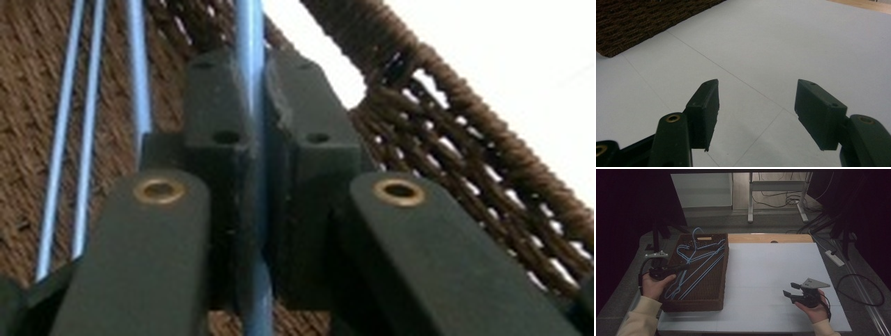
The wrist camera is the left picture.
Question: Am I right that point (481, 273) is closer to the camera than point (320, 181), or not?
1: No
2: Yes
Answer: 2

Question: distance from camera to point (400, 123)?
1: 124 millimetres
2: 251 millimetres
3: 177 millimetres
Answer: 2

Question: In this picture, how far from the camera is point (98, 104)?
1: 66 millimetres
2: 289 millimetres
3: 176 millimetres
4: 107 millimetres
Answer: 2

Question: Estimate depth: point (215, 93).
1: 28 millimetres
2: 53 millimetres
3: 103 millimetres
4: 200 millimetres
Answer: 3

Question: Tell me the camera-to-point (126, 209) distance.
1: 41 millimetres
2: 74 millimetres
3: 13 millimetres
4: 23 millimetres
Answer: 2

